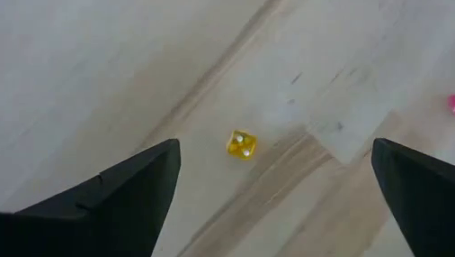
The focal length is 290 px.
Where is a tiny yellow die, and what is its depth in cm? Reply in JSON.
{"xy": [242, 144], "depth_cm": 16.5}
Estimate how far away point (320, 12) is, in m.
0.179
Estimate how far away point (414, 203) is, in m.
0.084
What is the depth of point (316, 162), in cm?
17.5
